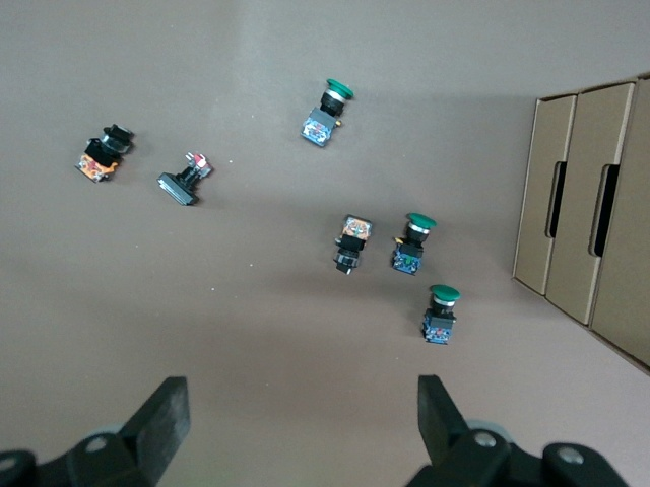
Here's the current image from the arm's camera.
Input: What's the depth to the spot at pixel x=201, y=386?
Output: 23.9 inches.
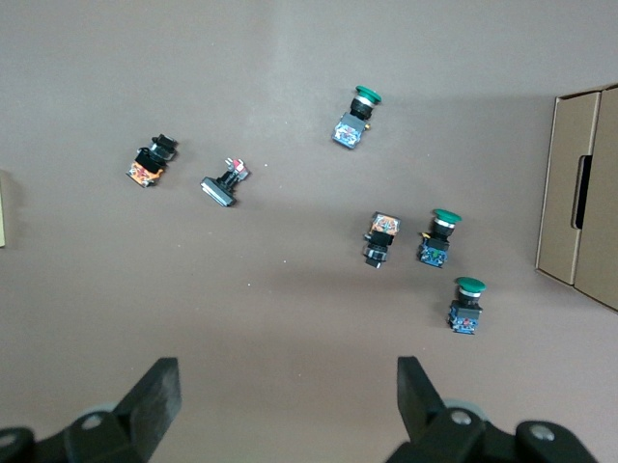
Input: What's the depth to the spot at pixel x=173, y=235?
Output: 22.4 inches.
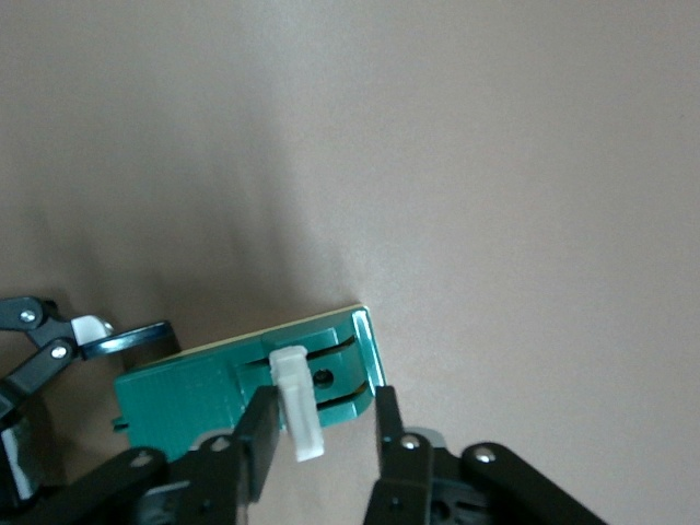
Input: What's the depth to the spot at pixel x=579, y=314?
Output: 9.7 inches.
